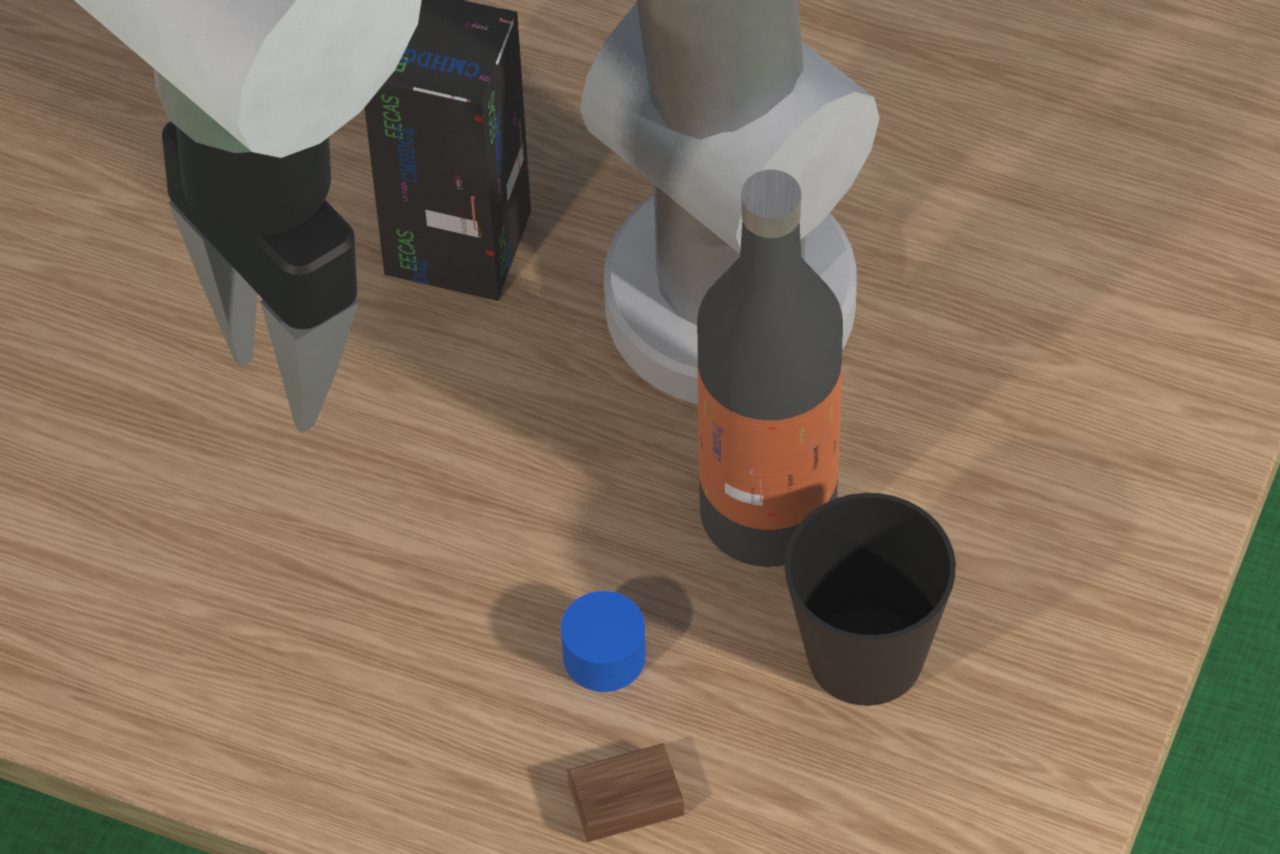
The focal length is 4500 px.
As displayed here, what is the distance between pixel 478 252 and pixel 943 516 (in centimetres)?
30.2

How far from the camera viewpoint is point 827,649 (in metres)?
2.373

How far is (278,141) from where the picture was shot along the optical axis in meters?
1.966

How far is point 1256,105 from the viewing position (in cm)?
264.0

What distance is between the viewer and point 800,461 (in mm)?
2392

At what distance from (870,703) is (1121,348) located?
27.3 cm

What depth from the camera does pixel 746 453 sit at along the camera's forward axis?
238.3 cm

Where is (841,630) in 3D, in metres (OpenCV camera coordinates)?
(0.105, 0.106, 2.346)

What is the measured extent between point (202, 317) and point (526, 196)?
198 mm

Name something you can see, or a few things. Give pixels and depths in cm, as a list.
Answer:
- cylinder (603,641): 241.9 cm
- block (625,792): 238.3 cm

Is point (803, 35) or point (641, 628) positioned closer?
point (641, 628)

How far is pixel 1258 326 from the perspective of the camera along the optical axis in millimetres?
2557

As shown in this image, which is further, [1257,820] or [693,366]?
[1257,820]

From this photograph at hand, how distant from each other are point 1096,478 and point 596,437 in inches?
11.02

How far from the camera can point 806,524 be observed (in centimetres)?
238.2

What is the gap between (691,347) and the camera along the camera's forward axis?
8.250ft

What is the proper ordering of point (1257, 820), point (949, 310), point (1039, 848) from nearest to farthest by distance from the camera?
1. point (1039, 848)
2. point (949, 310)
3. point (1257, 820)

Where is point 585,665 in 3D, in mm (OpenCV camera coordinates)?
(-29, 128, 2417)
